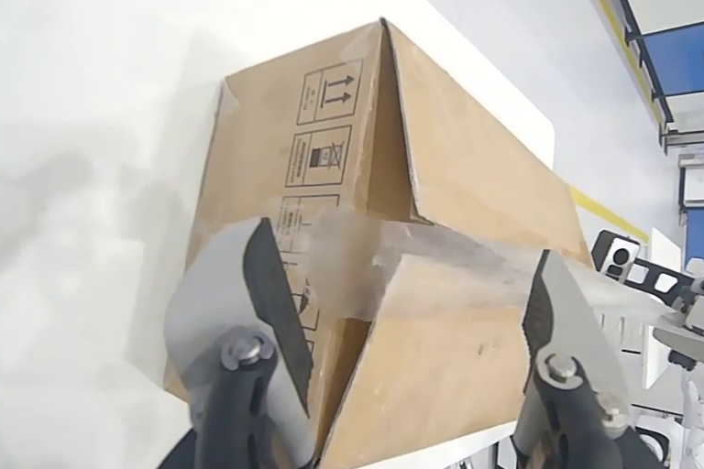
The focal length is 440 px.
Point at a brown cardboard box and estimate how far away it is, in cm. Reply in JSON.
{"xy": [357, 120], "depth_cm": 22.8}
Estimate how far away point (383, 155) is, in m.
0.237
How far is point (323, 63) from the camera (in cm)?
25.4
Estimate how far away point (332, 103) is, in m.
0.243
